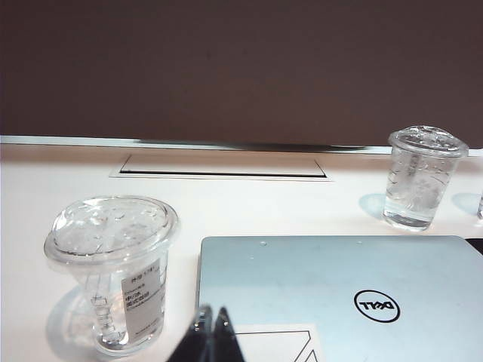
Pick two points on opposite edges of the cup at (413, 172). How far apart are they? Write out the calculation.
True size ≈ 14.6 cm
Edges: (388, 221), (437, 128)
Size in the image = sqrt((437 - 388)^2 + (221 - 128)^2) = 105 px
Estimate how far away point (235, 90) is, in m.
0.68
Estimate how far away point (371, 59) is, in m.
0.67
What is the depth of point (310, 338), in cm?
27.8
